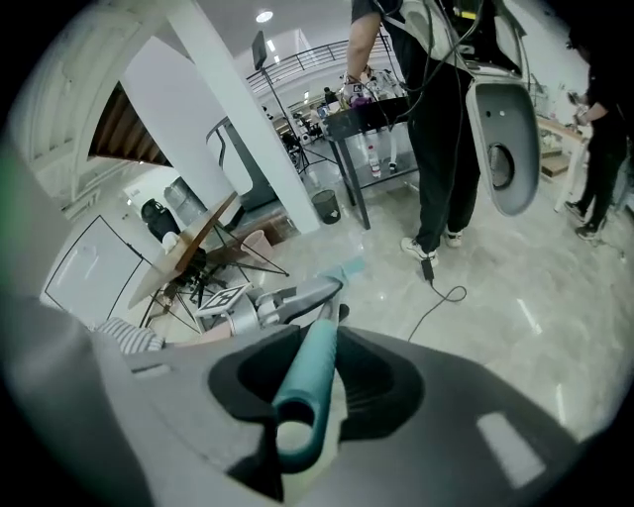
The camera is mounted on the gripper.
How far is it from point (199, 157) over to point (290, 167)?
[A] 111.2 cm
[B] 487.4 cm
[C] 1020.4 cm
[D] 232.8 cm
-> A
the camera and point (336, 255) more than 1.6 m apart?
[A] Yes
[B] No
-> B
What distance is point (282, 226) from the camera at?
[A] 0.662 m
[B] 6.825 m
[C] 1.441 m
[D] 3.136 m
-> C
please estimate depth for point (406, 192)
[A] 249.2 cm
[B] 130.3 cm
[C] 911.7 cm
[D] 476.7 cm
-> B
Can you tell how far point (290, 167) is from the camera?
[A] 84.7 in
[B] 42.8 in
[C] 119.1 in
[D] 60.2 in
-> B
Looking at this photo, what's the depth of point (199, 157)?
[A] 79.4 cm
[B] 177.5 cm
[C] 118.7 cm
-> C
